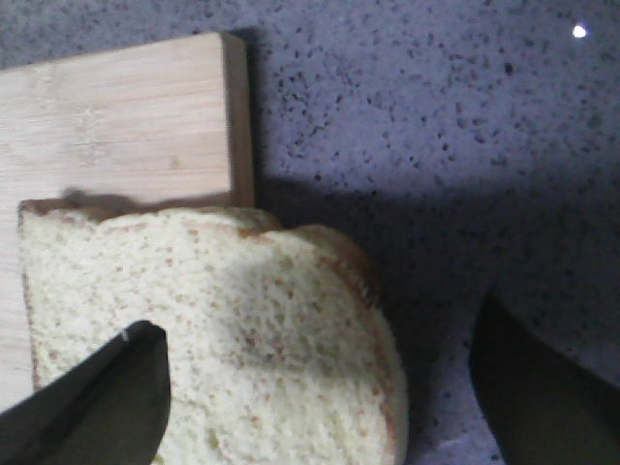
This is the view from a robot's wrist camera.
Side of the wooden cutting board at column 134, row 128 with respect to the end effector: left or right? I'm going with left.
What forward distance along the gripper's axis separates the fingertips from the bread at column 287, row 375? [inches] 0.9 inches more.
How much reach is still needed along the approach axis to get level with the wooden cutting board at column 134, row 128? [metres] I'd say 0.080 metres.
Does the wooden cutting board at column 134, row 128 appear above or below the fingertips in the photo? In the photo, the wooden cutting board at column 134, row 128 is above the fingertips.
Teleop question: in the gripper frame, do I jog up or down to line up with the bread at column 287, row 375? In the end effector's frame, pointing straight at the bread at column 287, row 375 requires the gripper to move down.
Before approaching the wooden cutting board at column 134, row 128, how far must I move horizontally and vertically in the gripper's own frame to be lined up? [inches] It's 2.7 inches to the left and 1.6 inches up.
